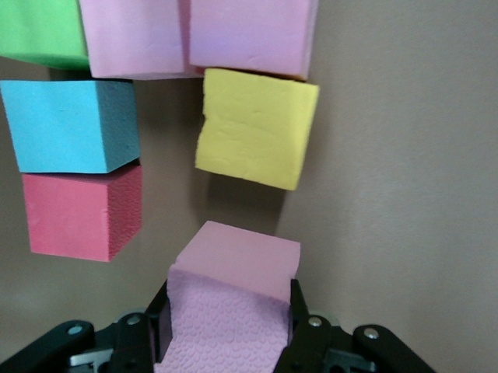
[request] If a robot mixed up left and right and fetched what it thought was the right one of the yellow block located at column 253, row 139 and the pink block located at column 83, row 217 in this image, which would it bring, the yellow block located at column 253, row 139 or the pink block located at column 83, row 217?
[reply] the pink block
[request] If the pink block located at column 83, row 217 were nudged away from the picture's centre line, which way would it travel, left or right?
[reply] left
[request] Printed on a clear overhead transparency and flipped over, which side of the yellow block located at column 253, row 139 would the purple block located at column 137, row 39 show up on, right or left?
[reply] right
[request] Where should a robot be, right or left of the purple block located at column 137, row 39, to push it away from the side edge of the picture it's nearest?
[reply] left
